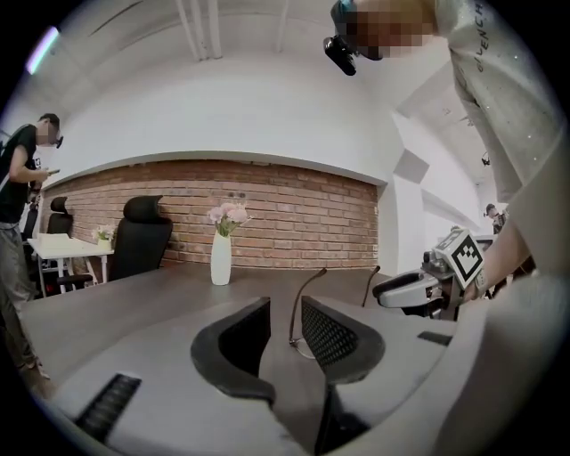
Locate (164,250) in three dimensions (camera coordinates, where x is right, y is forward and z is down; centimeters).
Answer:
(-66.7, 58.4, 12.4)

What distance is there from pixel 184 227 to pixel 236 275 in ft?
1.644

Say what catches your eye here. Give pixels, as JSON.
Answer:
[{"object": "glasses", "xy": [292, 337]}, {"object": "person", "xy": [17, 205]}, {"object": "office chair", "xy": [142, 236]}]

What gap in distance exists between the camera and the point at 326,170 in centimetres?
88.5

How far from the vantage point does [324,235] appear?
0.915 m

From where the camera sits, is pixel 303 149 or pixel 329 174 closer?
pixel 303 149

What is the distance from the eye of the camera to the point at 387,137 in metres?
0.839

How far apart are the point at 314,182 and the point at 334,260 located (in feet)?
1.916

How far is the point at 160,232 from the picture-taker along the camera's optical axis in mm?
601

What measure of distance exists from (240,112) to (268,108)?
0.687ft

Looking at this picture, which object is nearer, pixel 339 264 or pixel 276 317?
pixel 276 317

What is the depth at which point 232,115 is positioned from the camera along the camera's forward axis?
28.76 inches

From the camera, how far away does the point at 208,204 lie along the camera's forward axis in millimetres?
795

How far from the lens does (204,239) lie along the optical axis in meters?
0.771

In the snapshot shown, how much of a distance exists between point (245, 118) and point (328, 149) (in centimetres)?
60.8

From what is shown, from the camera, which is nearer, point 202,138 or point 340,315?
point 340,315

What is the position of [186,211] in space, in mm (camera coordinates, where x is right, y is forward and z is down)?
(-653, 764, -110)

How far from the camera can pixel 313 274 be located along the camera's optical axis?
2.333ft
